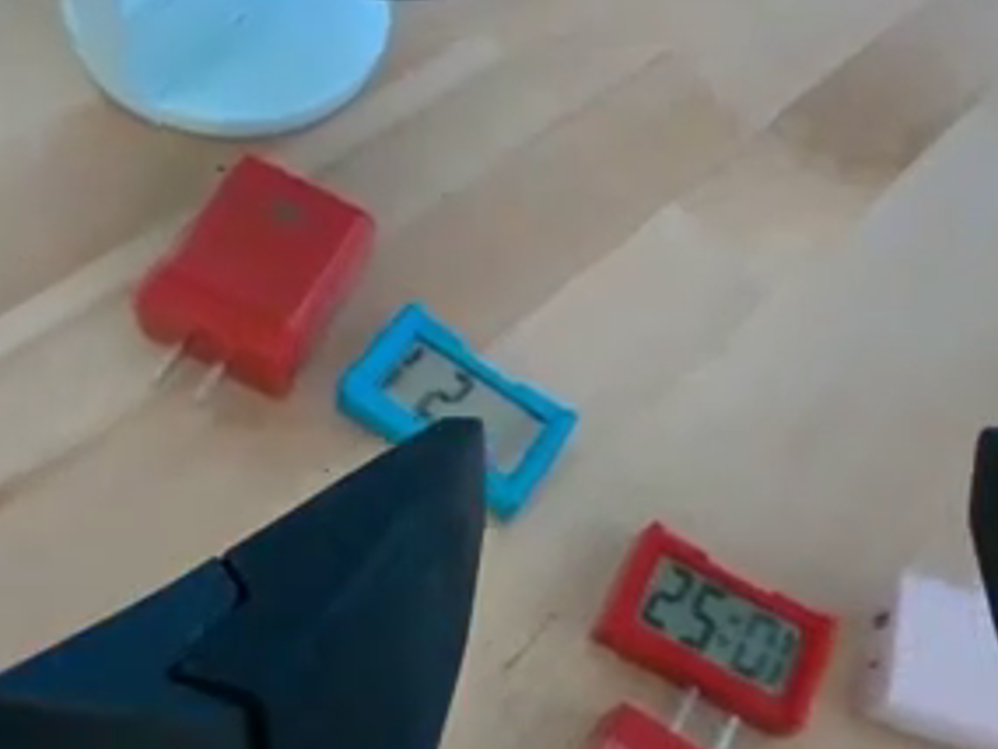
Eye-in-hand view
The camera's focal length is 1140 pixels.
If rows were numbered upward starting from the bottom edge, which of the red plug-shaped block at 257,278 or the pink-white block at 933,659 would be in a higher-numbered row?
the red plug-shaped block
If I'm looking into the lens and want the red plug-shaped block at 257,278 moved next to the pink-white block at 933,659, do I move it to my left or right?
left
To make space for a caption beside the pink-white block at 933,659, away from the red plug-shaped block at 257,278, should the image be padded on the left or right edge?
right
